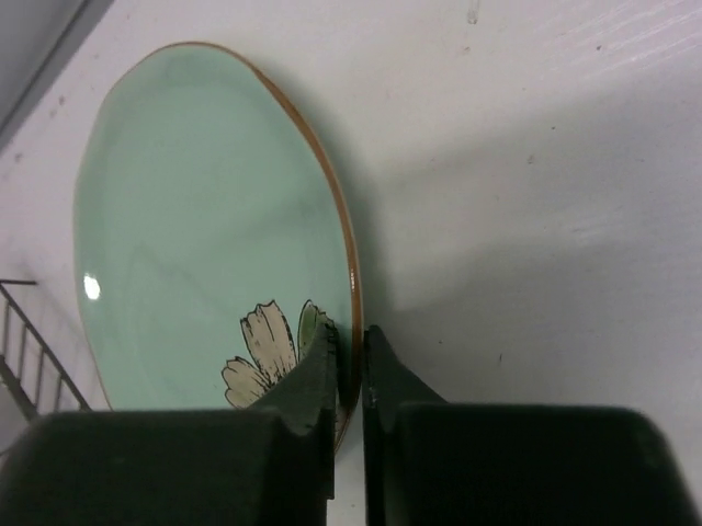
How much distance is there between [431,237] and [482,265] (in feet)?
0.060

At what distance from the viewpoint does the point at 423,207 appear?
0.137 meters

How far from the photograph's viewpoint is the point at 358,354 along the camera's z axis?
0.460 ft

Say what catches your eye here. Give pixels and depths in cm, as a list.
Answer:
- mint plate [197, 219]: 19.0 cm

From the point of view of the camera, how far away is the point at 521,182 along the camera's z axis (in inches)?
4.69

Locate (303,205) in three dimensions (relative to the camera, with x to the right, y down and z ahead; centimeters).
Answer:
(-1.9, -2.1, 15.2)

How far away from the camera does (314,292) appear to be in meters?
0.153

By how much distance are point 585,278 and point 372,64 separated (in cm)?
9.4

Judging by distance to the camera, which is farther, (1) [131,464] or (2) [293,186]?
(2) [293,186]

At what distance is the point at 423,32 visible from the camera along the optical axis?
0.428ft

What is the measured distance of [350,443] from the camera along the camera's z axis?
0.162m

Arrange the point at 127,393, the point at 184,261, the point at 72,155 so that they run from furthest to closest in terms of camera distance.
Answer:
the point at 72,155 → the point at 127,393 → the point at 184,261

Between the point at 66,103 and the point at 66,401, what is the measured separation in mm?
209

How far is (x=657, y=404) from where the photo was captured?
106 millimetres

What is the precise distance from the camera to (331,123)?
0.154 m

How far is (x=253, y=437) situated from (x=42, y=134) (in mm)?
355

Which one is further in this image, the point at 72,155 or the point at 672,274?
the point at 72,155

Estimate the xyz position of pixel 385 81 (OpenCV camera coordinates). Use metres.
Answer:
(0.010, -0.060, 0.140)
